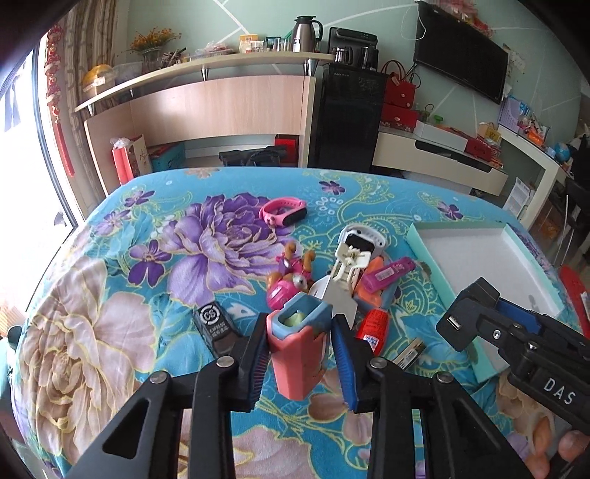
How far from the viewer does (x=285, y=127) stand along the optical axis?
122.9 centimetres

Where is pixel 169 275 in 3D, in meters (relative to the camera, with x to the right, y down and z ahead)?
(-0.152, 0.018, 0.234)

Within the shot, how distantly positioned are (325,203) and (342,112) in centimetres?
98.4

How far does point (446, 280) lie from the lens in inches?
8.56

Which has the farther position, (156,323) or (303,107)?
(303,107)

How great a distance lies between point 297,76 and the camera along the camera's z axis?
98.0cm

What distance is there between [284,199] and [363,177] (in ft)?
0.613

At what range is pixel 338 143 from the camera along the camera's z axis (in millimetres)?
1145

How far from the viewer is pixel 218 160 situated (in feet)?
4.695

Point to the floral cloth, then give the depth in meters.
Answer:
(110,331), 0.172 meters

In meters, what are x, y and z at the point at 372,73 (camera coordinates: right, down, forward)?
(0.373, -0.953, 0.816)

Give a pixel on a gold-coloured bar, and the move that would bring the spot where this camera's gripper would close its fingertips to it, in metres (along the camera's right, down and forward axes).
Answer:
(409, 351), offset (0.098, 0.046, 0.041)

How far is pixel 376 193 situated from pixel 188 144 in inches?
63.14

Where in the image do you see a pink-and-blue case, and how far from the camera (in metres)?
(299, 345), 0.099 metres

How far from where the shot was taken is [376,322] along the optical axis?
0.197 meters

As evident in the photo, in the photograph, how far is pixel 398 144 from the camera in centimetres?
114.3

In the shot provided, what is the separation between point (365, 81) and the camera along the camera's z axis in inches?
33.83

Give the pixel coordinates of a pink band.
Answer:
[282, 213]

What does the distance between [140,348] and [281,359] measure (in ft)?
0.537

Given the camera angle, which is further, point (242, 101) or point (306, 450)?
point (242, 101)

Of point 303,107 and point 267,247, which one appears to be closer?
point 267,247
